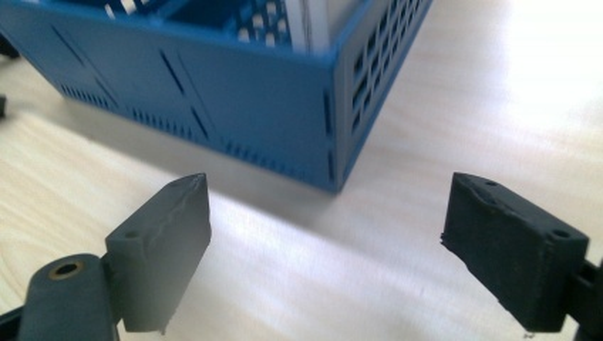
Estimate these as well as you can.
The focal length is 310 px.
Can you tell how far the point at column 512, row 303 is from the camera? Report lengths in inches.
3 inches.
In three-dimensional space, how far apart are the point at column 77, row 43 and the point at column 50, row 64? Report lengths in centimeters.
7 centimeters.
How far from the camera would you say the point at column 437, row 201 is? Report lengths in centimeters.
17 centimeters.
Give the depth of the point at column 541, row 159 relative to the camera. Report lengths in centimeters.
18 centimeters.
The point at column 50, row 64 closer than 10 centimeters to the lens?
No.
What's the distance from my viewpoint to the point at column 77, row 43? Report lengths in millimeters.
173 millimeters.
